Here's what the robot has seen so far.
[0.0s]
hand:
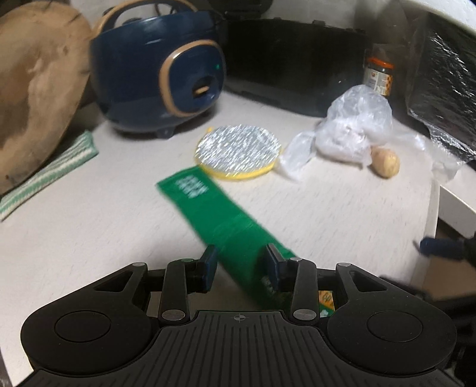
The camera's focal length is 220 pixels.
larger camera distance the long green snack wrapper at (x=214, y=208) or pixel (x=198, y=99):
Pixel (x=198, y=99).
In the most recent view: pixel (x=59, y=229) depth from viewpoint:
202 mm.
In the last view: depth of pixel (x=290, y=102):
361 mm.
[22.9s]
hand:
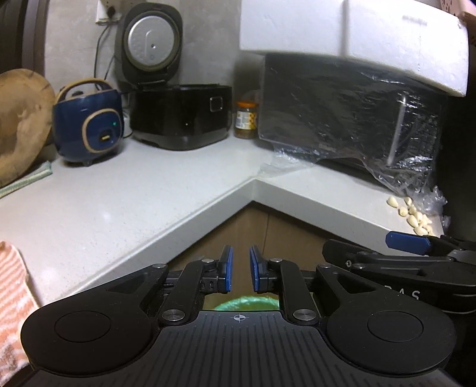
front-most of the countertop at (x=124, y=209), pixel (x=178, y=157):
The countertop at (x=124, y=209).
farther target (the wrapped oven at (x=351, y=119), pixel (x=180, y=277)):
The wrapped oven at (x=351, y=119).
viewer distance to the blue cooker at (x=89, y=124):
419 mm.
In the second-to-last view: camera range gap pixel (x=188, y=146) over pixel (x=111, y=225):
98 mm.
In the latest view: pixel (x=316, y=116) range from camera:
477 mm.
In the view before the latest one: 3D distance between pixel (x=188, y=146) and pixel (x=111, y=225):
156 mm.
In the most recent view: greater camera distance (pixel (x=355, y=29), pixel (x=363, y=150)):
Pixel (x=363, y=150).
